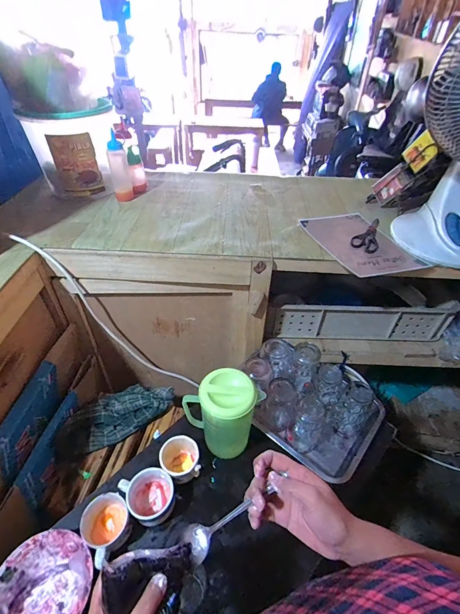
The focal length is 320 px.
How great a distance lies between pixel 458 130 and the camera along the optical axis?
73.7cm

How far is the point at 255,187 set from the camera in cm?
110.7

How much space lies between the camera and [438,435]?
1.389 meters

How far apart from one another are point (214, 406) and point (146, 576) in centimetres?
28.3

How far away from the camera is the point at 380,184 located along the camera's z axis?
0.981m

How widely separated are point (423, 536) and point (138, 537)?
1.278 meters

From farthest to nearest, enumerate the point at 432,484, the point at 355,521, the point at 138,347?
the point at 432,484 > the point at 138,347 > the point at 355,521

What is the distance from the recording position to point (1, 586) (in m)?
0.506

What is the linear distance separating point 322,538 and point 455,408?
1.555 metres

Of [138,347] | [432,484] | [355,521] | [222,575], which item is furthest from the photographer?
[432,484]

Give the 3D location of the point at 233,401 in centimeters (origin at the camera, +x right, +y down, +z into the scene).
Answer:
(0.6, 17.7, 59.2)

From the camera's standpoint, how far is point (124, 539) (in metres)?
0.564

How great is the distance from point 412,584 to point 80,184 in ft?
3.587

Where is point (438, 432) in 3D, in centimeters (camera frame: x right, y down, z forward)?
(91.7, 55.2, 138.8)

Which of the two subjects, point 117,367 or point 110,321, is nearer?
point 110,321

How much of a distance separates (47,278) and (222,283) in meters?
0.456

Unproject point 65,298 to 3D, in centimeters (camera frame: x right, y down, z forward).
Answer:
(-45.5, -2.3, 86.9)

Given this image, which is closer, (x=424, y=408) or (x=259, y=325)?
(x=259, y=325)

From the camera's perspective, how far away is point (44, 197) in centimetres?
98.6

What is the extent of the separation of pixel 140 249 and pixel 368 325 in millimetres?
731

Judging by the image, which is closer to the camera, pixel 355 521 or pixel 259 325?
pixel 355 521

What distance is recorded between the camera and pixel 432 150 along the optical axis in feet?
2.644

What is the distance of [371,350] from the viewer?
1.017 metres
